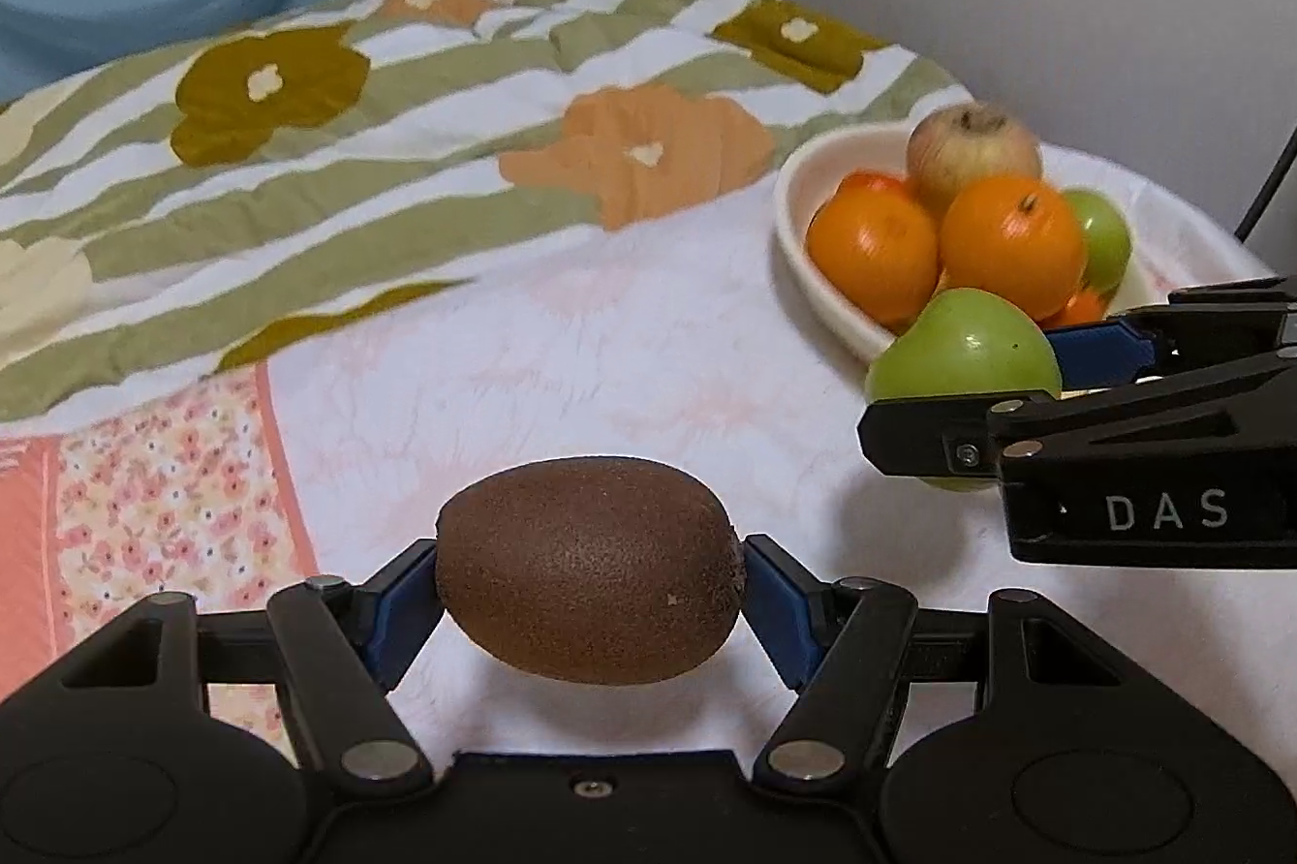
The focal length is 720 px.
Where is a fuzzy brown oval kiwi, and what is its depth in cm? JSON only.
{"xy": [590, 570], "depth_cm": 12.6}
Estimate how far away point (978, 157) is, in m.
0.286
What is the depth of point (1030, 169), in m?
0.288
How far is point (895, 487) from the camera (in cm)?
24.6
